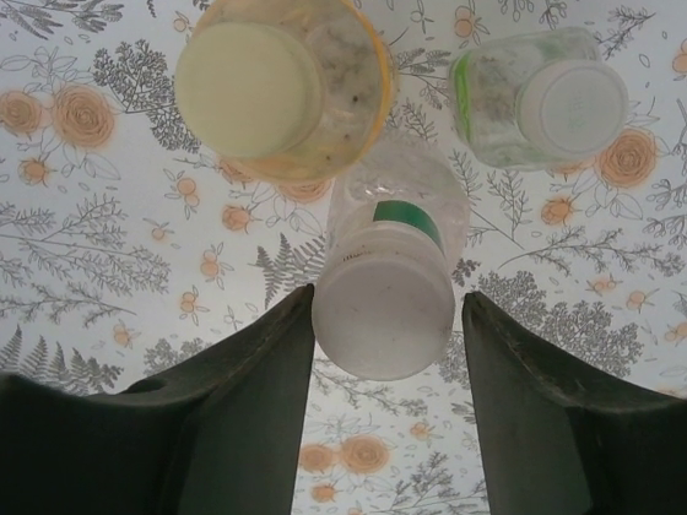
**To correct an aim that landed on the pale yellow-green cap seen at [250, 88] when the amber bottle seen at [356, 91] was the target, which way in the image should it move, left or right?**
right

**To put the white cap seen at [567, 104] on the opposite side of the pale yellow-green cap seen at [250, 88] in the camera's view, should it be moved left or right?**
left

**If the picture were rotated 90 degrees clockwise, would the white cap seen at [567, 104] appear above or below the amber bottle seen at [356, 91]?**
below

